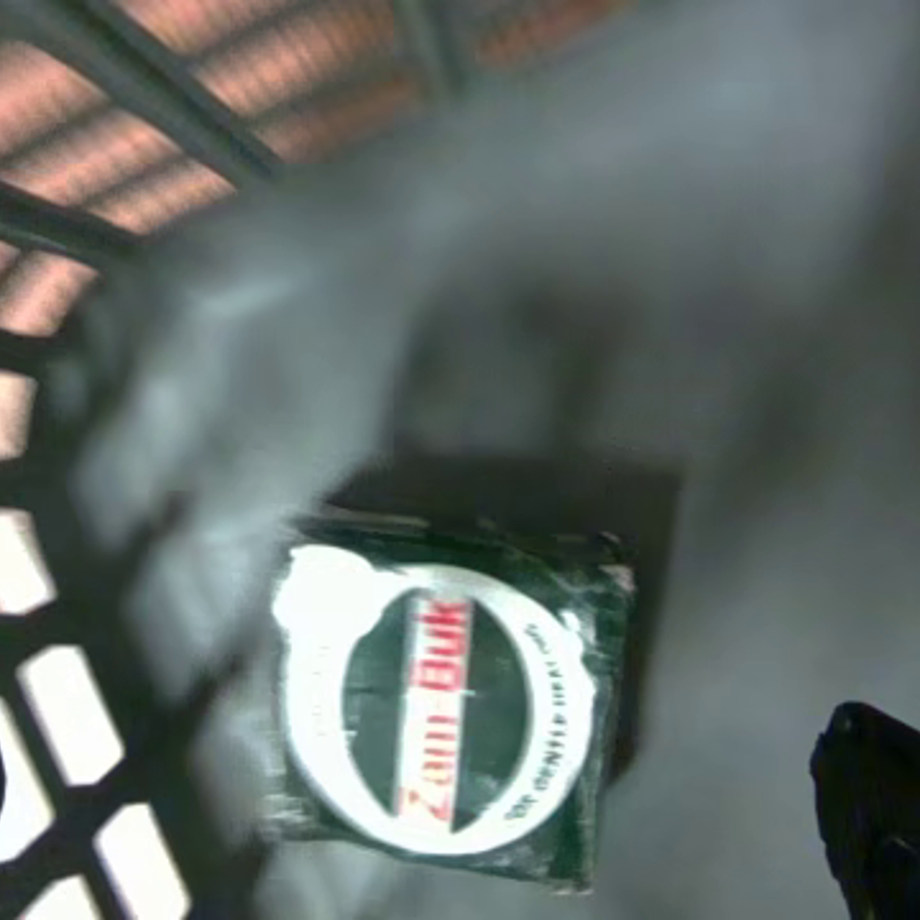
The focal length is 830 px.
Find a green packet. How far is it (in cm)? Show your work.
Pixel: (453, 627)
Opposite edges: (279, 669), (612, 718)
Apparent span = sqrt((612 - 279)**2 + (718 - 669)**2) = 337 px
Real span ~ 6.1 cm
Depth = focal length * real span / apparent span = 830 * 6.1 / 337 = 15.0 cm
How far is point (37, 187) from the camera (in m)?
0.119
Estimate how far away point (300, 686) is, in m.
0.155
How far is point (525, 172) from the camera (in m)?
0.158
